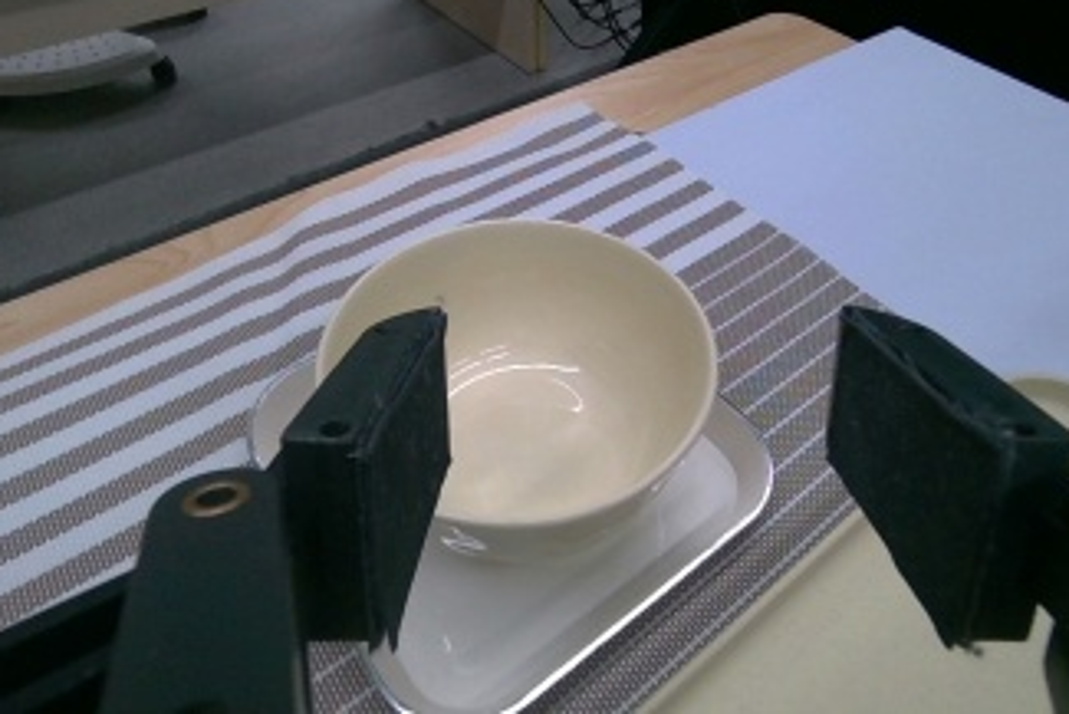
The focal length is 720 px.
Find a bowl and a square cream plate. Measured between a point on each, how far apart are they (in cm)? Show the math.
Bowl: at (577, 343), depth ≈ 27.2 cm
Square cream plate: at (511, 623), depth ≈ 22.5 cm
Offset in the image plane ≈ 8.9 cm
Depth offset = 27.2 - 22.5 = 4.7 cm
Distance = √(offset in the image plane² + depth offset²) = √(8.9² + 4.7²) = 10.1 cm
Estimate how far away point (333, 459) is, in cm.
6.9
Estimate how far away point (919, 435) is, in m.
0.08
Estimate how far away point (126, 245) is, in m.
1.24
